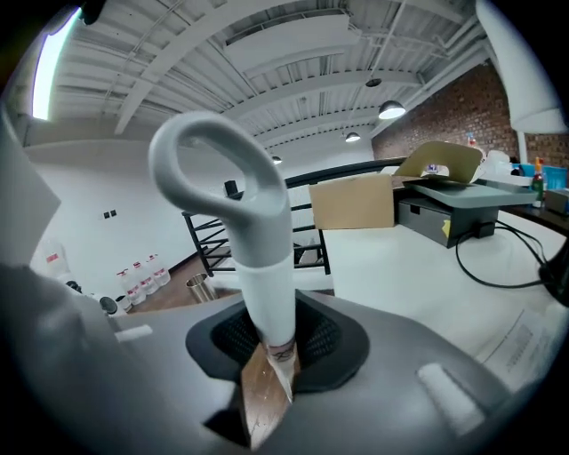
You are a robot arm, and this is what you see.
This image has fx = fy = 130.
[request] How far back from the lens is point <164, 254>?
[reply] About 197cm
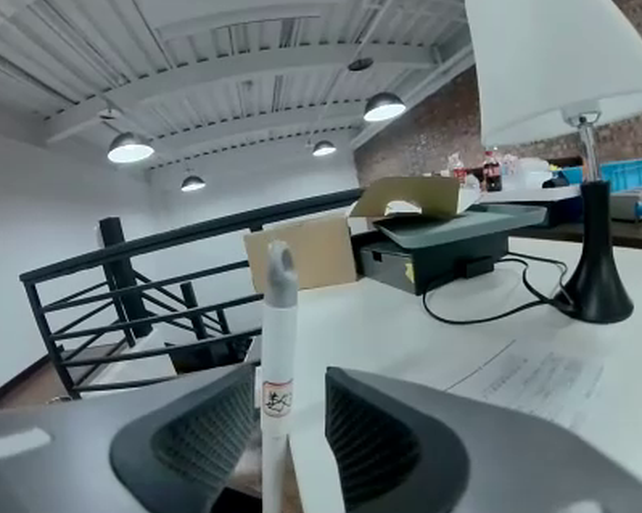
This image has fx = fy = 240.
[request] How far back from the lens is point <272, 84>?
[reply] About 316cm
